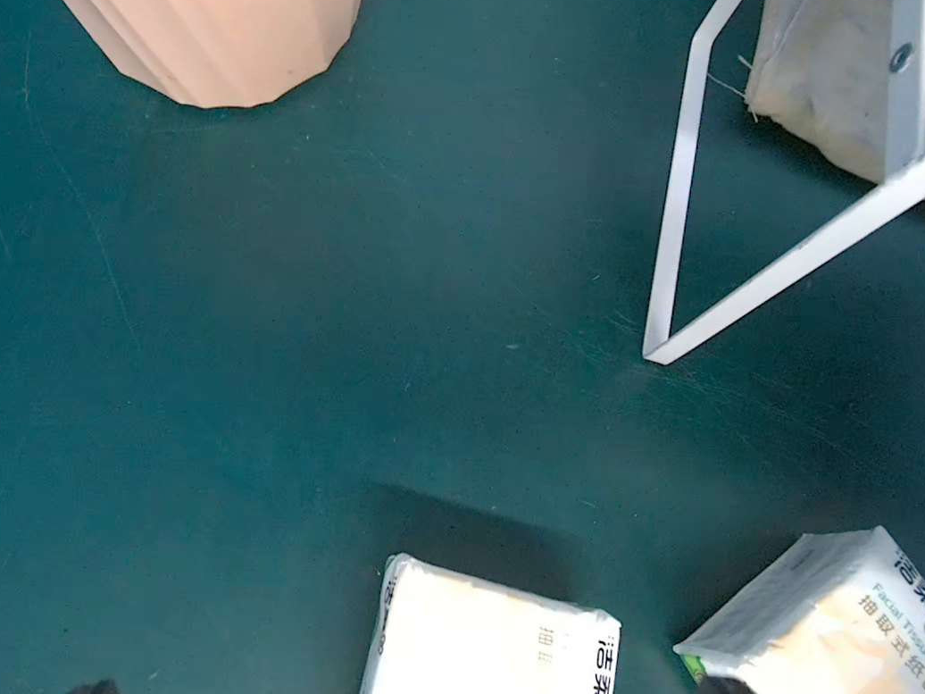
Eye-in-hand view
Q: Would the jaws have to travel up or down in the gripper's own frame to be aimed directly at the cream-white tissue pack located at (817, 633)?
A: down
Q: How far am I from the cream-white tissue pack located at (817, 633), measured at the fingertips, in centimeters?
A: approximately 21.0 cm
